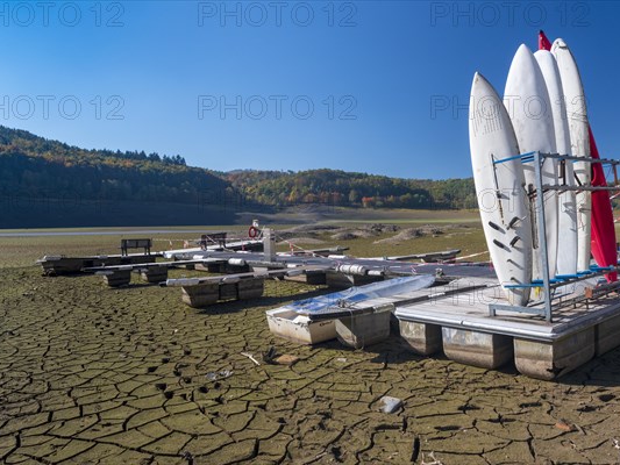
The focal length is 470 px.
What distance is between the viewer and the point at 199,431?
4.46 m

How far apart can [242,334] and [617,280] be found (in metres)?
6.20

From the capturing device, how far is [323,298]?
8.36 metres

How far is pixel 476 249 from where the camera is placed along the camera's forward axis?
24546 mm

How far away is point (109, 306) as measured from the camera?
36.9 ft

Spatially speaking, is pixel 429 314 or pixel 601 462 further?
pixel 429 314

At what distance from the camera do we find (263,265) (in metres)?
14.1

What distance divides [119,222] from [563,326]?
74.5m

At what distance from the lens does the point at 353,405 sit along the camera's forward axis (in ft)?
16.4

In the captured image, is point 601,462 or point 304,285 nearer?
point 601,462

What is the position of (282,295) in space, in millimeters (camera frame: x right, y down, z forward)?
(-718, 1634, 12112)

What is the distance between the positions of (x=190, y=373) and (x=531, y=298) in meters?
4.83

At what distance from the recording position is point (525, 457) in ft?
12.6

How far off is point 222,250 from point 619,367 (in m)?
16.4

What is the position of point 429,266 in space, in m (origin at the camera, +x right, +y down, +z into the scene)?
(3.23, 0.93, 12.65)

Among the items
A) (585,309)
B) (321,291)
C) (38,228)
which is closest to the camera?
(585,309)

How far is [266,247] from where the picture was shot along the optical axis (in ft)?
48.1

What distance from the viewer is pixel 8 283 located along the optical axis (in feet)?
50.5

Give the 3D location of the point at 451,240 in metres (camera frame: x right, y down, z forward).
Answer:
(9.62, 0.52, 31.87)

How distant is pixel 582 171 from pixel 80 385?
7.66 metres

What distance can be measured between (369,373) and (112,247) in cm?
3063

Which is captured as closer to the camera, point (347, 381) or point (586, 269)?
point (347, 381)

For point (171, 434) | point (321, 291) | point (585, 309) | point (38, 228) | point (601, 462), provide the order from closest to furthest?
point (601, 462) < point (171, 434) < point (585, 309) < point (321, 291) < point (38, 228)
